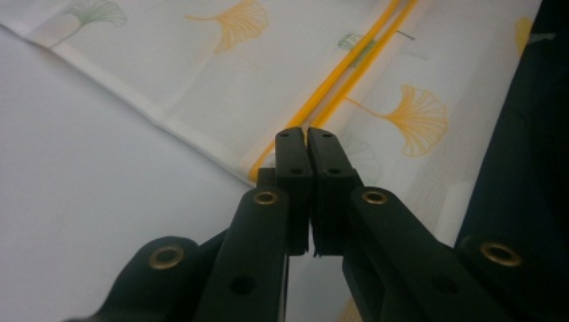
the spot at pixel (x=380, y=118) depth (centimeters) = 17.0
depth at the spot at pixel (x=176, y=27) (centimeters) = 22.3
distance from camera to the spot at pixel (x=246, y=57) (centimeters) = 20.3
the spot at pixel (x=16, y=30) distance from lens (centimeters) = 24.1
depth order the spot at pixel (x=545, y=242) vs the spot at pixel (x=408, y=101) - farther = spot at pixel (x=408, y=101)
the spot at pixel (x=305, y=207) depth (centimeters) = 7.9
